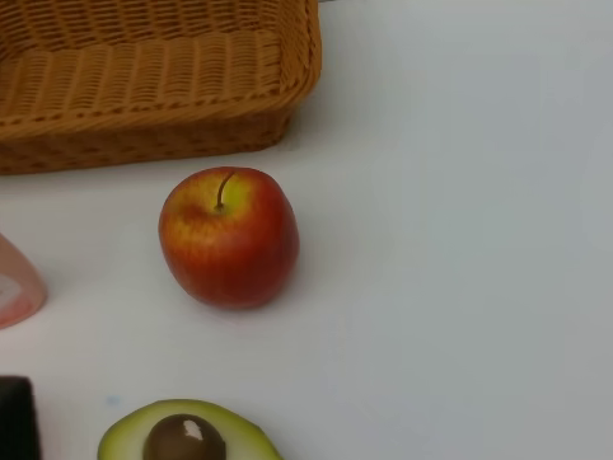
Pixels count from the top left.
I want to know how far the point at (195, 132) is from the camera.
51.7 centimeters
What's the camera depth reading for the point at (111, 27)?
63.2 centimeters
Depth-wise, which is further back, the point at (224, 440) or the point at (495, 141)?
The point at (495, 141)
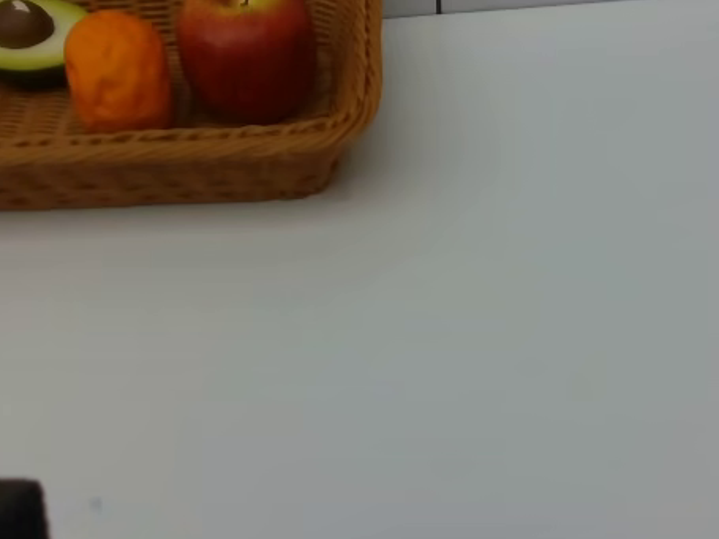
I want to know how far the point at (223, 13) is from the camera.
53.3 centimeters
What's the camera depth reading for the point at (666, 414)?
43.0 centimeters
Depth-wise, which is further back, the point at (90, 86) or the point at (318, 49)?
The point at (318, 49)
